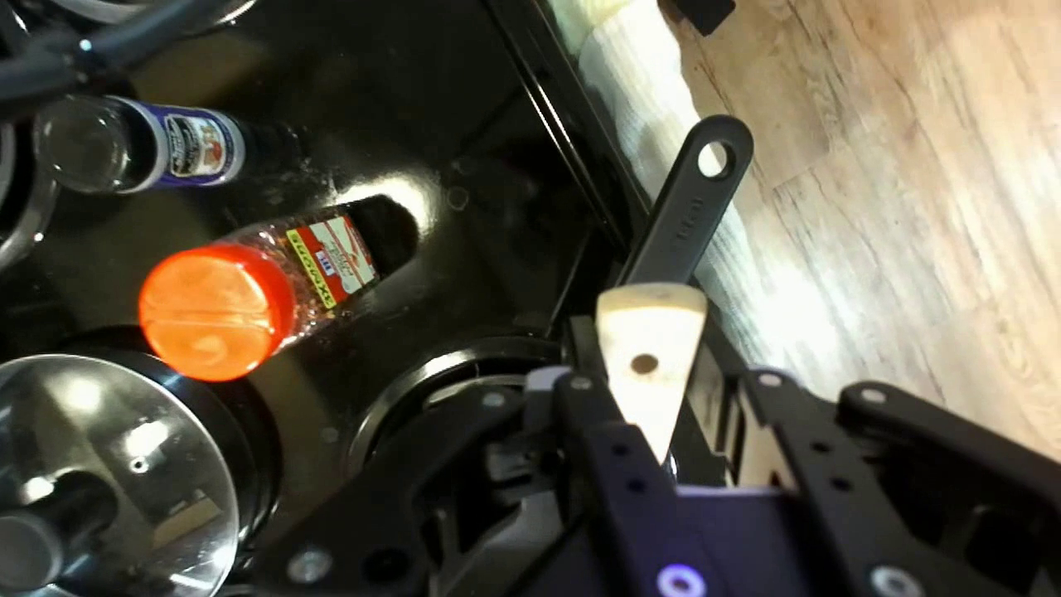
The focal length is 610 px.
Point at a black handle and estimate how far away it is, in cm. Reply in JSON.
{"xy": [684, 215], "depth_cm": 27.9}
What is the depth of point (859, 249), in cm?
133.6
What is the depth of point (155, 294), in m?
0.244
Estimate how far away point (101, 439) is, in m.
0.398
